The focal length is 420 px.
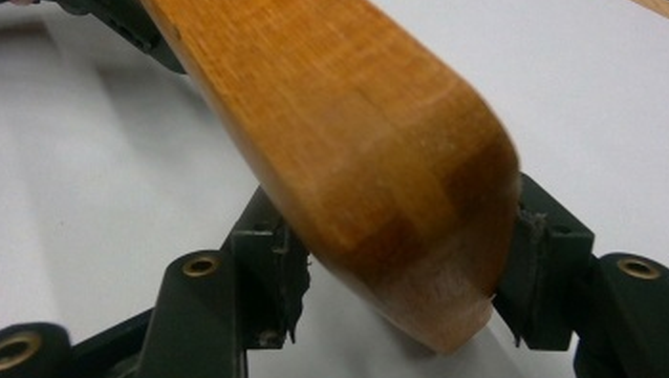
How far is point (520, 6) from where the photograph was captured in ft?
0.954

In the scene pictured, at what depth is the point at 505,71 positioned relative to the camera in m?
0.239

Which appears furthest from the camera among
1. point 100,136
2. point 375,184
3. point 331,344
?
point 100,136

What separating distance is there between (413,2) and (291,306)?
26.4cm

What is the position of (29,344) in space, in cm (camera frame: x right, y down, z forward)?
(-4.2, 2.2, 5.9)

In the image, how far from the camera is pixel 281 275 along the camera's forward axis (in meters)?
0.074

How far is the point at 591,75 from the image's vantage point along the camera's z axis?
242mm

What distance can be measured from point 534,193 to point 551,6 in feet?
0.911

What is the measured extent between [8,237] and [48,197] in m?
0.020

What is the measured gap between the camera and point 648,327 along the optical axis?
5.5 cm

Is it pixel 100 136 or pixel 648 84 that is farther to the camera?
pixel 648 84

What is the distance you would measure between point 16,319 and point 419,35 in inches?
9.49

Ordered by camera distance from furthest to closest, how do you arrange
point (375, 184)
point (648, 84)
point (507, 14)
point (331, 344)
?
point (507, 14) > point (648, 84) > point (331, 344) > point (375, 184)

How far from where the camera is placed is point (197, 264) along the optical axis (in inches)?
2.88

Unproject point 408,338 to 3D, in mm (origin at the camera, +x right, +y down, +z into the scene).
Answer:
(25, 50, 140)

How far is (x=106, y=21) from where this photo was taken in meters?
0.151

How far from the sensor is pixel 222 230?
164 mm

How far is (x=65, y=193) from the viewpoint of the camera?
16.9 cm

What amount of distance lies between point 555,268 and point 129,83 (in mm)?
213

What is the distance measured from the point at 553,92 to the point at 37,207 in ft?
0.838

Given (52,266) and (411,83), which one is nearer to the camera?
(411,83)

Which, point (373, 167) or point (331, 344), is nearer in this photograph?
point (373, 167)

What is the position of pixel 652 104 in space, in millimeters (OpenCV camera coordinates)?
(183, -49, 228)
